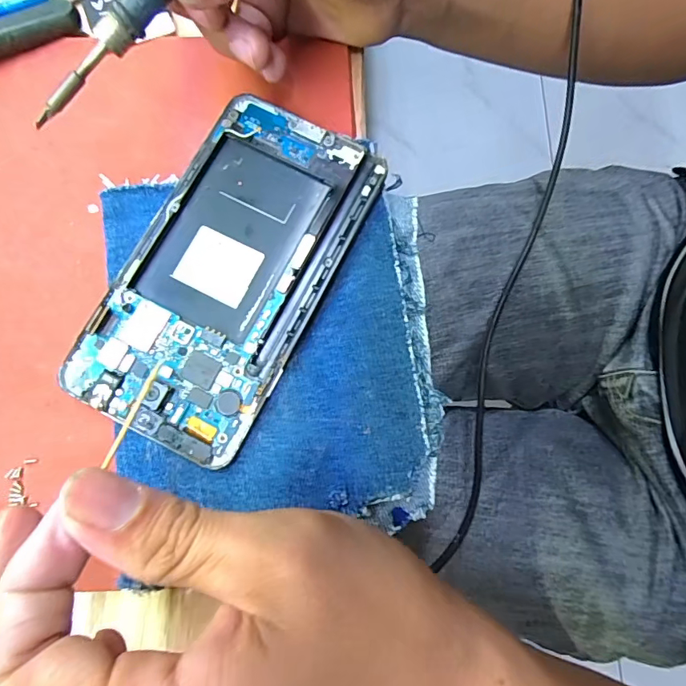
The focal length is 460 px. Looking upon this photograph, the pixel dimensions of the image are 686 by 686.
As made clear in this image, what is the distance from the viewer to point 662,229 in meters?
0.320

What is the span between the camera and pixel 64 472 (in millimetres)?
181

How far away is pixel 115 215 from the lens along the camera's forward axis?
7.83 inches

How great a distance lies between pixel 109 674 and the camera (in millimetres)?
99

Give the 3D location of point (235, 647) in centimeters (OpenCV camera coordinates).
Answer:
(-2.4, 6.9, 10.4)

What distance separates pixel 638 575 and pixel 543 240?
220mm

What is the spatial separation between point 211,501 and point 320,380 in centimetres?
6.3

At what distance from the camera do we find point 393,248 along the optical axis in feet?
0.663

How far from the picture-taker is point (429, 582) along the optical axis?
0.434ft

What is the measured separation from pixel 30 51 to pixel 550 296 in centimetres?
31.0

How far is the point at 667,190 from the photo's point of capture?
1.111 feet

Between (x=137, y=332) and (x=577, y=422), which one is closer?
(x=137, y=332)

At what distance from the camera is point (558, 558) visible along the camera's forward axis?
0.292m

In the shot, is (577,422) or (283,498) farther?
(577,422)

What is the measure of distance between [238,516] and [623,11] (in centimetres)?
31.7

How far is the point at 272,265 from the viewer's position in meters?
0.194

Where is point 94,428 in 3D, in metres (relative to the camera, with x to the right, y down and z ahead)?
(-0.100, 0.034, 0.184)

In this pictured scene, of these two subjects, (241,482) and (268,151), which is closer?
(241,482)

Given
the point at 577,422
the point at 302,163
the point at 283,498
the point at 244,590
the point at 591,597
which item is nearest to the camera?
the point at 244,590

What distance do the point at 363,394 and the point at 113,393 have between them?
0.098 meters

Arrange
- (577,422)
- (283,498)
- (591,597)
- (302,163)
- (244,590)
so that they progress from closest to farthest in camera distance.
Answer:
1. (244,590)
2. (283,498)
3. (302,163)
4. (591,597)
5. (577,422)

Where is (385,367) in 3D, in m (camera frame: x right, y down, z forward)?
(0.018, 0.010, 0.189)

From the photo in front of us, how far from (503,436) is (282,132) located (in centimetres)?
25.6
